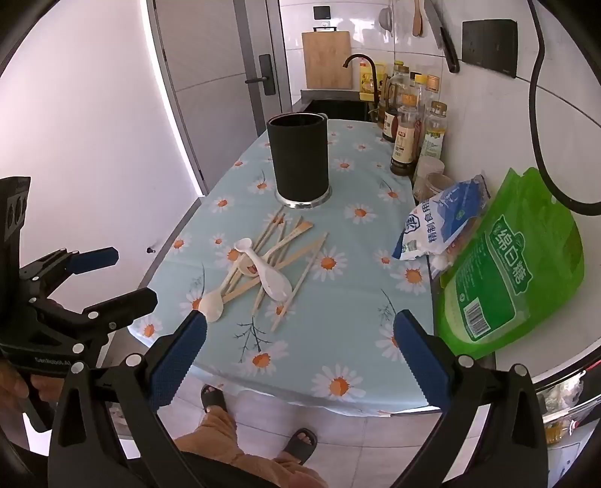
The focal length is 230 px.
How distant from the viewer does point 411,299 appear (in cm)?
29.6

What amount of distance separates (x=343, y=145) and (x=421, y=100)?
29.2 centimetres

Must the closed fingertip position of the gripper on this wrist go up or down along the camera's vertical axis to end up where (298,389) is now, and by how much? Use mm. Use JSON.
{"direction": "down", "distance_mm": 128}

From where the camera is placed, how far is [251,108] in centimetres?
129.1

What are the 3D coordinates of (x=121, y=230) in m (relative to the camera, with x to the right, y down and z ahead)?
(-1.179, -0.124, 1.210)

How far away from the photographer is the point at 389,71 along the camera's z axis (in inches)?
35.41

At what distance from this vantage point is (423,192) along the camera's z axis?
37.8cm

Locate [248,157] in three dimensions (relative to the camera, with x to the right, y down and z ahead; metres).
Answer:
(-0.143, -0.267, 0.624)

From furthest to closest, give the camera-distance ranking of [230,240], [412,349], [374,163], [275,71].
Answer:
[275,71], [374,163], [230,240], [412,349]

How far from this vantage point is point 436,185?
1.113 feet

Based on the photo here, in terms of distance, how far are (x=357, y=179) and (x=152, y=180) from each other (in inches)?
61.09

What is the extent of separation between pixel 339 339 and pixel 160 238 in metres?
1.76

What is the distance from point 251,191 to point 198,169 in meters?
1.56

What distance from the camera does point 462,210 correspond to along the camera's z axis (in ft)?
0.78

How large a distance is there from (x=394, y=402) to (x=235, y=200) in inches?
18.54

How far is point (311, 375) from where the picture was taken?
245 mm

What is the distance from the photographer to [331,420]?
0.84m

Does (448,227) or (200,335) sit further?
(448,227)

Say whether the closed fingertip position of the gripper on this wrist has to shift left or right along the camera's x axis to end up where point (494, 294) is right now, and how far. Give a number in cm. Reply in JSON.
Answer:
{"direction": "right", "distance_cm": 20.0}

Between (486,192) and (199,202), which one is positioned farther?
(199,202)

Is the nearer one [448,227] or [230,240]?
[448,227]

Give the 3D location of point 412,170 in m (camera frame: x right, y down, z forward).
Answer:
(0.275, -0.189, 0.482)

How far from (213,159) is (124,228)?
0.87 meters

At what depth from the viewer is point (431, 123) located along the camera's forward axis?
35.1 centimetres

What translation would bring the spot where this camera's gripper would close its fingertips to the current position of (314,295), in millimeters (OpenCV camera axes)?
(22, 29, 190)

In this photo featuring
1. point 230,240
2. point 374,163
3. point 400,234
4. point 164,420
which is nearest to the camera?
point 400,234

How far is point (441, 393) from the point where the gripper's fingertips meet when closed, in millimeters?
89
